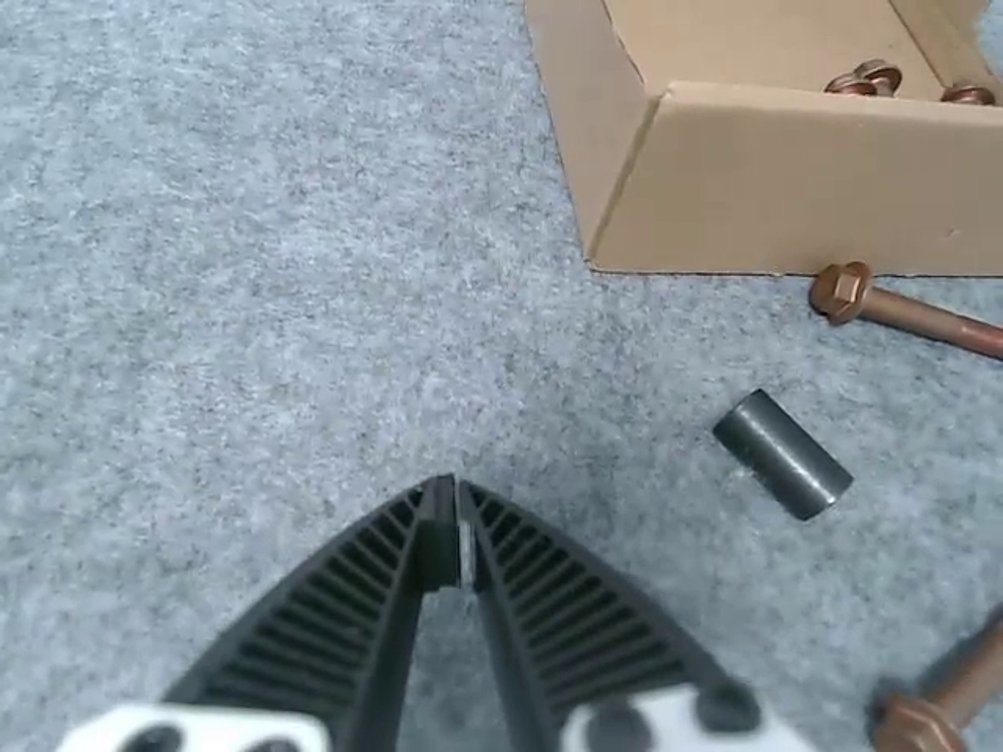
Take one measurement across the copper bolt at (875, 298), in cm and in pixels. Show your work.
Physical size ≈ 5.6 cm
Endpoints: (813, 286), (977, 320)
Size in pixels = √((977 − 813)² + (320 − 286)²) = 167 px
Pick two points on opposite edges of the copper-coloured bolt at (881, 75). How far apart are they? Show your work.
Physical size ≈ 1.7 cm
Endpoints: (866, 61), (897, 90)
Size in pixels = √((897 − 866)² + (90 − 61)²) = 42 px
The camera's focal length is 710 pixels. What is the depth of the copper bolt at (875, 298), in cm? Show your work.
Depth = focal length × physical size ÷ size in pixels = 710 × 5.6 ÷ 167 = 23.8 cm
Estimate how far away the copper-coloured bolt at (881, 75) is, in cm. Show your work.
Depth = focal length × physical size ÷ size in pixels = 710 × 1.7 ÷ 42 = 28.7 cm
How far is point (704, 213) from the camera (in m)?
0.207
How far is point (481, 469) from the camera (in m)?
0.185
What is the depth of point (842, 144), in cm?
18.9
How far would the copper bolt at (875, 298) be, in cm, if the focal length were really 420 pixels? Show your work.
Depth = focal length × physical size ÷ size in pixels = 420 × 5.6 ÷ 167 = 14.1 cm
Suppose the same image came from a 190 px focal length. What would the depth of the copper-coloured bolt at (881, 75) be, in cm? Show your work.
Depth = focal length × physical size ÷ size in pixels = 190 × 1.7 ÷ 42 = 7.7 cm
